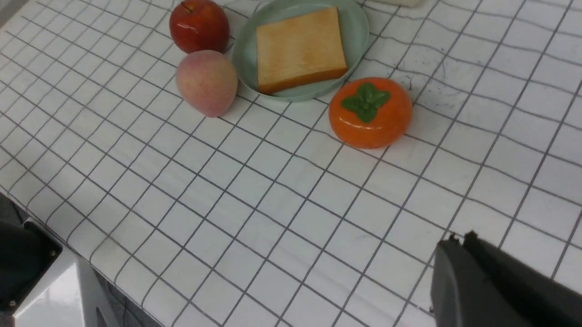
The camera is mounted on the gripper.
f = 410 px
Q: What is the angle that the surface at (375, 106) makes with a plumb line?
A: 84 degrees
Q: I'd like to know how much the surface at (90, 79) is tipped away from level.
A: 0 degrees
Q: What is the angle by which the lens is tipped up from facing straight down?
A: 33 degrees
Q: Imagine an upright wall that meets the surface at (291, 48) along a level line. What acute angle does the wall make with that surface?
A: 86 degrees
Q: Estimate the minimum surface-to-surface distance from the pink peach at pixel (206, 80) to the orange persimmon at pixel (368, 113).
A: 133 millimeters
